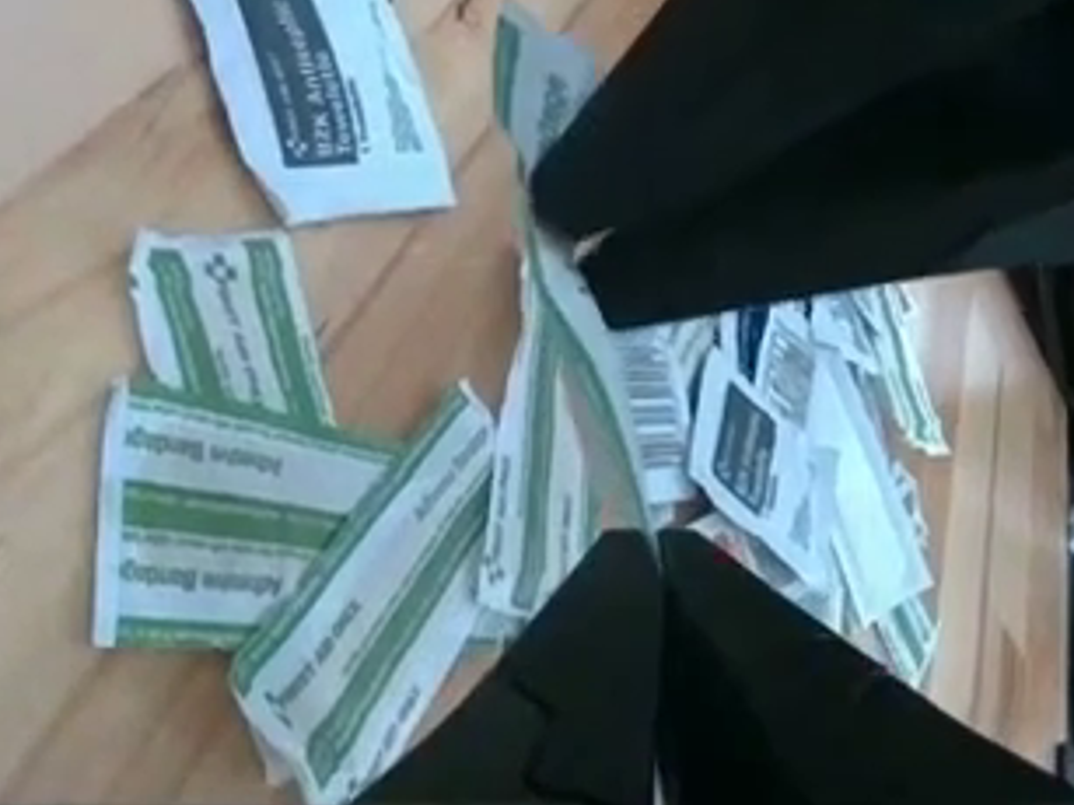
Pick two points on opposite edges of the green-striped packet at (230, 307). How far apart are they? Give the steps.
True size: about 2.9 cm
Edges: (230, 236), (230, 400)
Size in the image = 400 - 236 = 164 px
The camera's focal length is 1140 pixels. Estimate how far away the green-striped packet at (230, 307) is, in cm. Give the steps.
Distance from the camera = focal length * true size / size in the image = 1140 * 2.9 / 164 = 20.2 cm
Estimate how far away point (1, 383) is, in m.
0.156
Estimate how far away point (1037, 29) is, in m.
0.129
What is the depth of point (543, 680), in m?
0.073
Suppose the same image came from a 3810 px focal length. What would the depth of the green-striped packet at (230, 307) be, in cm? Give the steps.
Distance from the camera = focal length * true size / size in the image = 3810 * 2.9 / 164 = 67.4 cm
